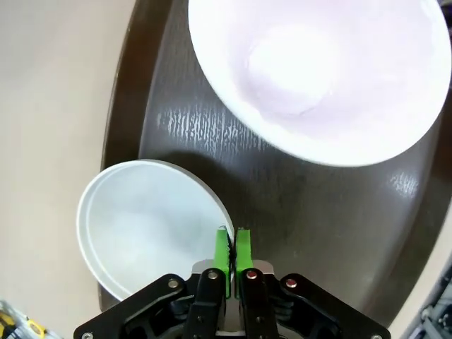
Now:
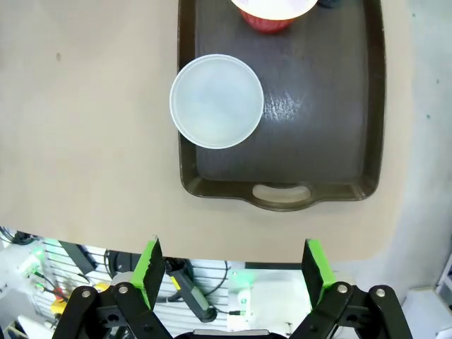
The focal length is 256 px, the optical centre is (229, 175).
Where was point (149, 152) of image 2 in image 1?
[67, 249]
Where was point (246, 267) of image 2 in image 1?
out of view
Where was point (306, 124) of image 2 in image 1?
hidden
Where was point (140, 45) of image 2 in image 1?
[68, 85]
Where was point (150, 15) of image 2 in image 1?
[93, 35]
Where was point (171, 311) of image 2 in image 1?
out of view
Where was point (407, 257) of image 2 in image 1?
hidden
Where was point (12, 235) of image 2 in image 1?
out of view
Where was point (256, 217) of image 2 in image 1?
out of view
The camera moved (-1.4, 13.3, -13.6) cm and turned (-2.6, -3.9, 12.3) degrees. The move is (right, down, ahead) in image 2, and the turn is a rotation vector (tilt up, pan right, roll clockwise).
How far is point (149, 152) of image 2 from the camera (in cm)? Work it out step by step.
Match in image 1: (67, 249)
Lens distortion: too large to triangulate
Depth ≈ 37.4 cm
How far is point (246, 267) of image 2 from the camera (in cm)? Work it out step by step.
Match in image 1: out of view, so can't triangulate
Depth ≈ 57.4 cm
